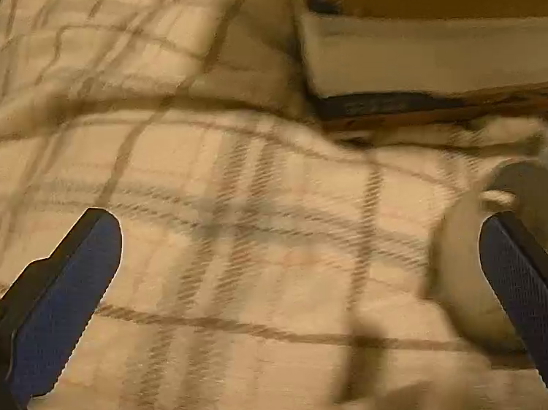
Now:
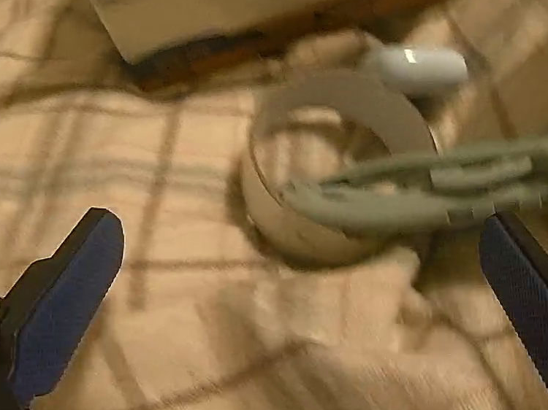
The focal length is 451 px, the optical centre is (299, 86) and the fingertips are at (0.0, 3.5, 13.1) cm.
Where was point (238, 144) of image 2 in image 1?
[435, 215]
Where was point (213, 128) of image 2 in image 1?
[412, 193]
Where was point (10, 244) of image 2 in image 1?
[185, 289]
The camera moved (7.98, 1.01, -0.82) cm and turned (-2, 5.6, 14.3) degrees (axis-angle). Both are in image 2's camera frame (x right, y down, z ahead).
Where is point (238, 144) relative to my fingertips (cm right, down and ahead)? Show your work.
Same point in image 1: (435, 215)
Lens distortion: noticeable, but triangulation still works here
Corrected for the turn = (435, 215) rotated by (2, -5.6, -14.3) degrees = (412, 164)
Disparity in x = 412 − 238 = 174 px
Pixels from centre = 412 − 299 = 113 px
Depth = (focal length × move right − pixels from centre × move ahead) ÷ disparity = (451 × 7.98 − 113 × (-0.82)) ÷ 174 = (3598.98 − (-92.66)) ÷ 174 = 3691.64 ÷ 174 = 21.2 cm
Right of the camera = (x − centre x) × depth ÷ focal length = (238 − 299) × 21.2 ÷ 451 = -2.9 cm
Down from the camera = (y − centre y) × depth ÷ focal length = (144 − 86) × 21.2 ÷ 451 = 2.7 cm
From the fingertips = (right, down, depth) − fingertips = (-2.9, 2.7, 21.2) − (0.0, 3.5, 13.1) = (-2.9, -0.8, 8.1) cm
Would the fingertips close on that exact spot? no
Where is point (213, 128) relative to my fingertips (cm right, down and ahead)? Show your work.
Same point in image 1: (412, 193)
Lens distortion: small
Corrected for the turn = (412, 193) rotated by (2, -5.6, -14.3) degrees = (386, 150)
Disparity in x = 386 − 213 = 173 px
Pixels from centre = 386 − 299 = 87 px
Depth = (focal length × move right − pixels from centre × move ahead) ÷ disparity = (451 × 7.98 − 87 × (-0.82)) ÷ 173 = (3598.98 − (-71.34)) ÷ 173 = 3670.32 ÷ 173 = 21.2 cm
Right of the camera = (x − centre x) × depth ÷ focal length = (213 − 299) × 21.2 ÷ 451 = -4.0 cm
Down from the camera = (y − centre y) × depth ÷ focal length = (128 − 86) × 21.2 ÷ 451 = 2.0 cm
From the fingertips = (right, down, depth) − fingertips = (-4.0, 2.0, 21.2) − (0.0, 3.5, 13.1) = (-4.0, -1.5, 8.1) cm
Would the fingertips close on that exact spot? no
